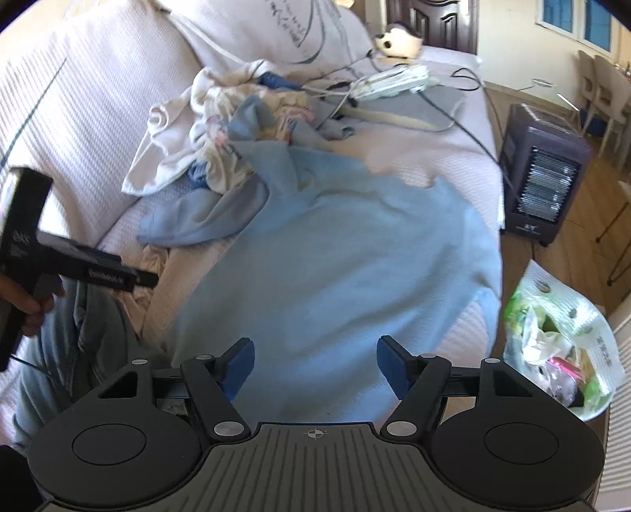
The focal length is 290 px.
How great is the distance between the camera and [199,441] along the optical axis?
0.052 metres

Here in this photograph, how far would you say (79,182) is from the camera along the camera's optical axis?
36.6 centimetres

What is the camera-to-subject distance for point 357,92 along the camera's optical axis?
0.560m

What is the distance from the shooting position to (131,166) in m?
0.435

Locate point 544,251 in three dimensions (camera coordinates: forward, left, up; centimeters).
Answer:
(82.1, -82.0, 8.1)

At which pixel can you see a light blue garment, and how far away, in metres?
(338,253), 0.345 metres

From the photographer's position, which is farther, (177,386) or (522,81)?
(522,81)

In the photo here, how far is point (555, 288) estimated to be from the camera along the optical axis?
1.242 feet

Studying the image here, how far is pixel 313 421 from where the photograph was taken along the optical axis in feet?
0.817

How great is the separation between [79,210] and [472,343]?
0.606m

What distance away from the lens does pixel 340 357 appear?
0.273m

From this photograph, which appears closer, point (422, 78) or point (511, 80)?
point (422, 78)

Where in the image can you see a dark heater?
(544, 177)

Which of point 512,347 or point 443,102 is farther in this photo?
point 443,102

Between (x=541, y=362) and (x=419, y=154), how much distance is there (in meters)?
0.400

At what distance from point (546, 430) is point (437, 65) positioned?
1.671 meters

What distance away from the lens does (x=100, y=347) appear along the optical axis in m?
0.265

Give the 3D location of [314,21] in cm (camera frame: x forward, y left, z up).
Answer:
(89.8, 0.8, 106.2)

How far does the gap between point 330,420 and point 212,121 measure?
0.454 metres
